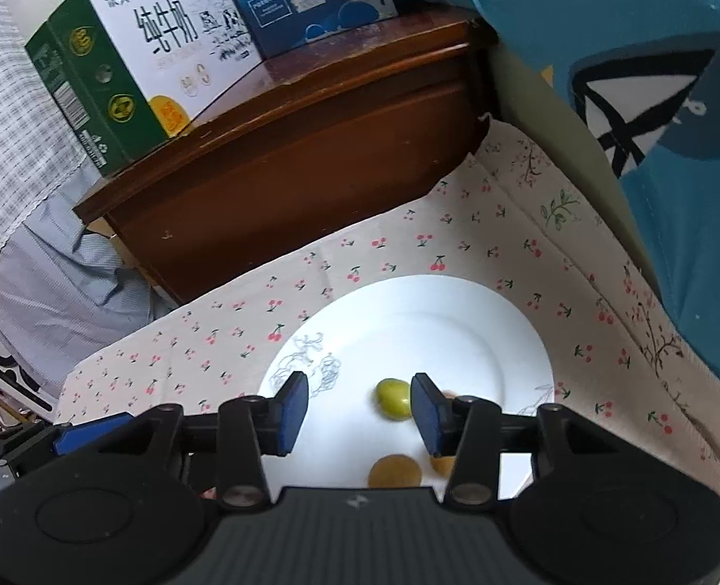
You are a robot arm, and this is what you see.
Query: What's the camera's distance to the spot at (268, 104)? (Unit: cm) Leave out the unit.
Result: 30.9
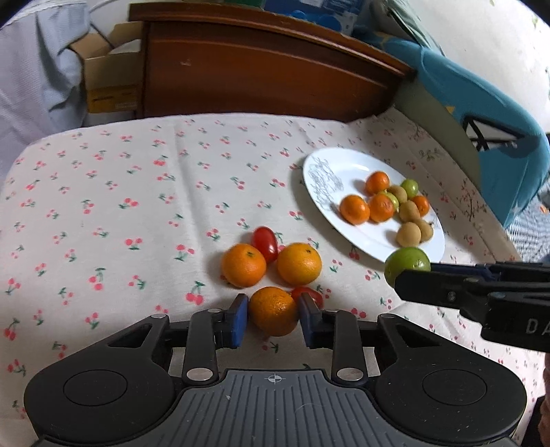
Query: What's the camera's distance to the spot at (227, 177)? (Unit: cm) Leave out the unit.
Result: 25.8
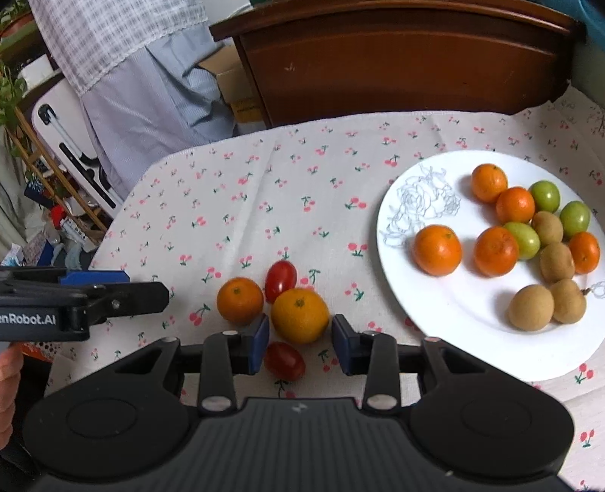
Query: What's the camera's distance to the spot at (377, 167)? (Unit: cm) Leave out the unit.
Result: 24.8
